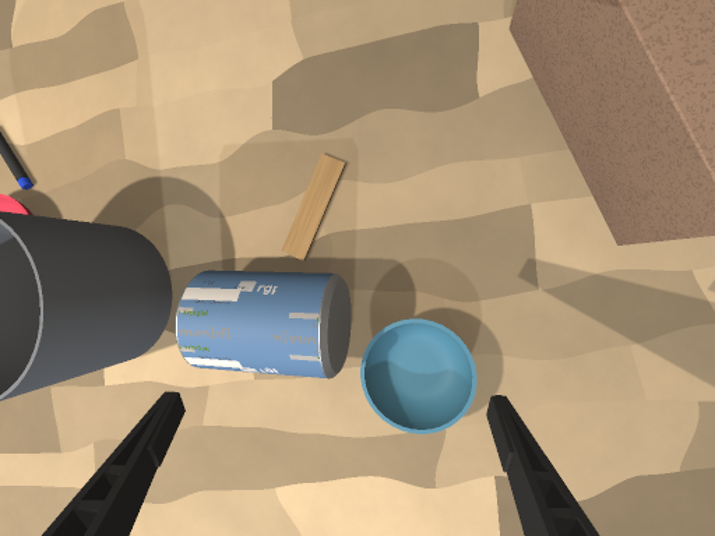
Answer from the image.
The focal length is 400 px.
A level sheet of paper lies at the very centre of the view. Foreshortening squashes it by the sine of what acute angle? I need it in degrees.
78°

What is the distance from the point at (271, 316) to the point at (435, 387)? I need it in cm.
13.7 cm

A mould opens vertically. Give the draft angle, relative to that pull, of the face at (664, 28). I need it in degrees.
90°

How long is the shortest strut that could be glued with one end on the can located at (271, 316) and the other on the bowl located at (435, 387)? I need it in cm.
1.3 cm

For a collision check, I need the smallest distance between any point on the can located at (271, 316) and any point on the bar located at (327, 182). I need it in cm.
1.9 cm

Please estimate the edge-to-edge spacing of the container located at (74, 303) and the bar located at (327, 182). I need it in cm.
11.0 cm

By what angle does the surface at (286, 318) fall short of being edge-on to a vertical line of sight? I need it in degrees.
77°

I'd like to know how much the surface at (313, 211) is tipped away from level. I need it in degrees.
1°

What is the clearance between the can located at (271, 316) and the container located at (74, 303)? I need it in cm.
5.4 cm

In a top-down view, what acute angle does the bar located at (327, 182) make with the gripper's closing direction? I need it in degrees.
66°

